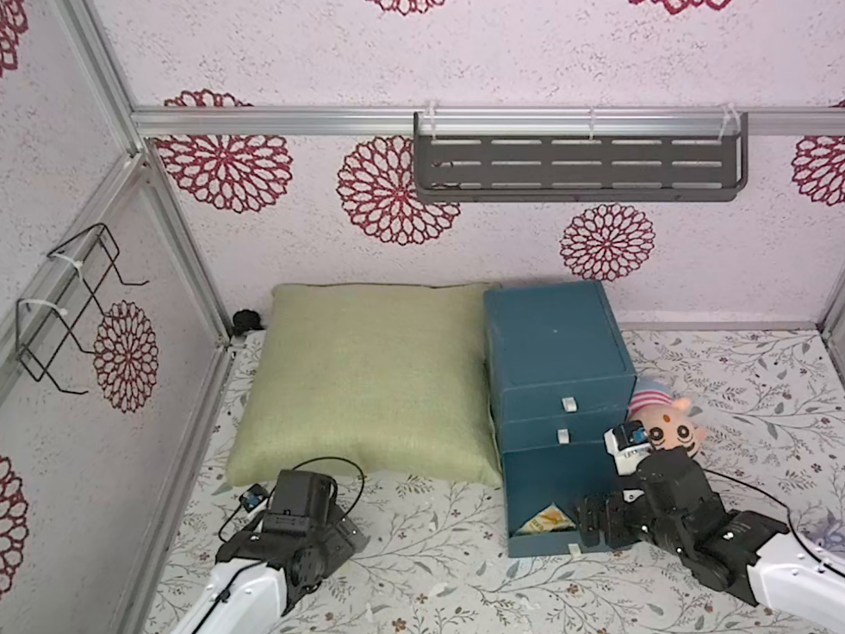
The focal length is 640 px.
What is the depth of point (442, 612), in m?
0.892
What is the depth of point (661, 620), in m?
0.883
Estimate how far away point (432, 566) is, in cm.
93.6
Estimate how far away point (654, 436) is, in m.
0.974
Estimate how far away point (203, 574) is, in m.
0.926
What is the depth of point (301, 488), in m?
0.692
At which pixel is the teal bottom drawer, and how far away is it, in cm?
(562, 476), 95.3 cm
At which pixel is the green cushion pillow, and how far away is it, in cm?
(406, 389), 98.8 cm
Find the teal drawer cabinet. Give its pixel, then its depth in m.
(561, 362), 0.894 m
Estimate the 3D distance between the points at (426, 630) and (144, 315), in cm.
66.7
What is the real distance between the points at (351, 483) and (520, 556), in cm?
29.3
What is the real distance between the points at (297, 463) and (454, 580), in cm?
29.8
